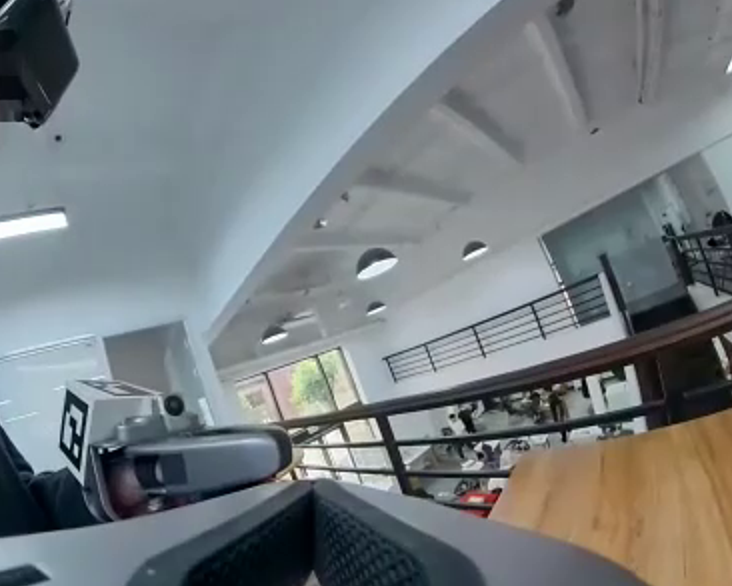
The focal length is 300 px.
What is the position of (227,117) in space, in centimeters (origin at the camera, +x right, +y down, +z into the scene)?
(-99.3, -136.3, 201.4)

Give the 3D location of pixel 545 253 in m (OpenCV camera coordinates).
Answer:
(3.284, -0.790, 5.335)

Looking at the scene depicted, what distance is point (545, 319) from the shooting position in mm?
5338

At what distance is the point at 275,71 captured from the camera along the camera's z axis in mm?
1574

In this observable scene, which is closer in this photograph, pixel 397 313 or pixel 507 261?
pixel 507 261

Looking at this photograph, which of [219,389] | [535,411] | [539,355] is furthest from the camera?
[535,411]

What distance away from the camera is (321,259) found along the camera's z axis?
5.474 m

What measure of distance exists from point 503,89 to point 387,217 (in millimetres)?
2480

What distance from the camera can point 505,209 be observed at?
5603 millimetres

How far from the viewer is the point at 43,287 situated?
6.161 ft

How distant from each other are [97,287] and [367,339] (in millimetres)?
6384

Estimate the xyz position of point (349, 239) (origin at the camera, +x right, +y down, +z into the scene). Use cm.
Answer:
(-27.7, -91.4, 512.1)

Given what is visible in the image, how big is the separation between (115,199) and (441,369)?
261.47 inches

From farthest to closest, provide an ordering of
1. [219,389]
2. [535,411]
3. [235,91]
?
[535,411] > [219,389] > [235,91]

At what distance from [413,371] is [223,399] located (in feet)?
17.946

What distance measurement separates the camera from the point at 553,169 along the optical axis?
493.4 cm

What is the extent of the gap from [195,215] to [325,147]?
1902mm

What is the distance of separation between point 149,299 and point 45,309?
100.5 cm

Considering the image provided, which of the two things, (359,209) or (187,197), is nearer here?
(187,197)

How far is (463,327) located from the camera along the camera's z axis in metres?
6.471

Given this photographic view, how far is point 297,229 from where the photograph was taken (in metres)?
1.675

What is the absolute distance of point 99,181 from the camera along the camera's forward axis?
1996 mm

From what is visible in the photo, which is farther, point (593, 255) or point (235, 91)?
point (593, 255)
